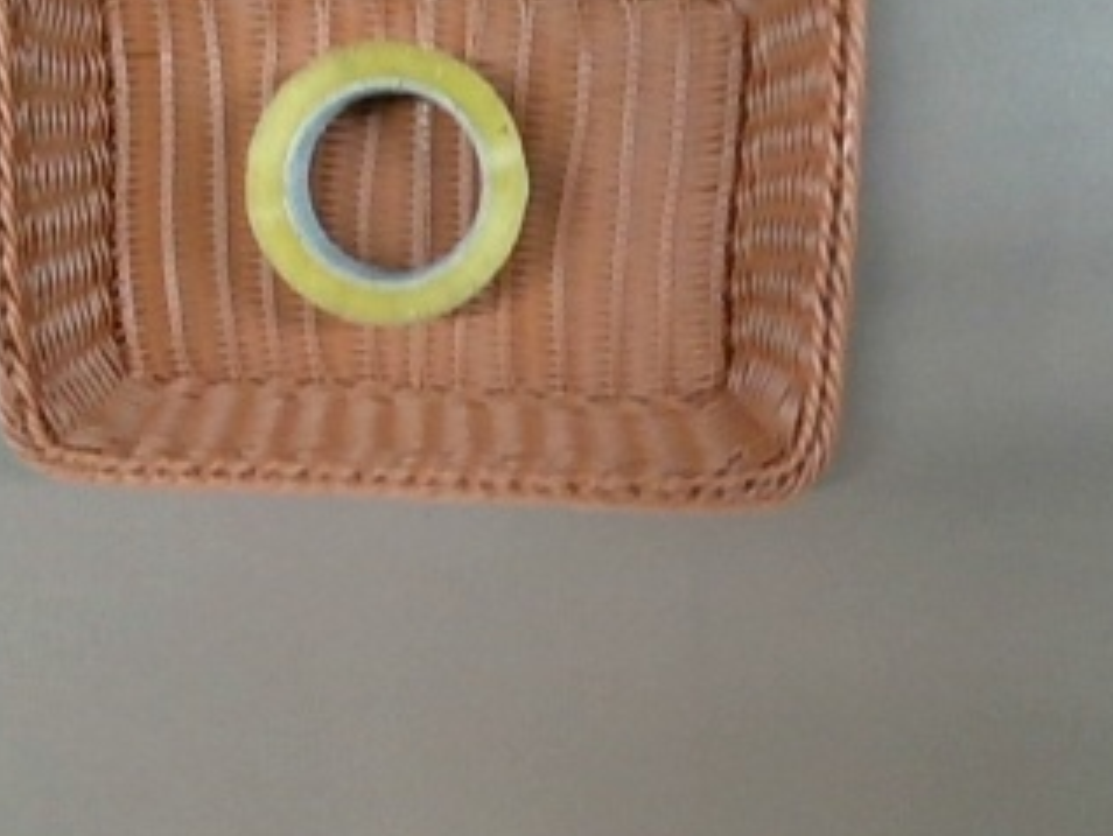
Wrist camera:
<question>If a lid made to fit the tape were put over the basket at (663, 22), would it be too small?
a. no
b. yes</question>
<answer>b. yes</answer>
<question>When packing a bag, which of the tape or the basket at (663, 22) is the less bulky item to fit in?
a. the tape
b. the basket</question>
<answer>a. the tape</answer>
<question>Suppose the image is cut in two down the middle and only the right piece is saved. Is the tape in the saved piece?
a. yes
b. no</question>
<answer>b. no</answer>
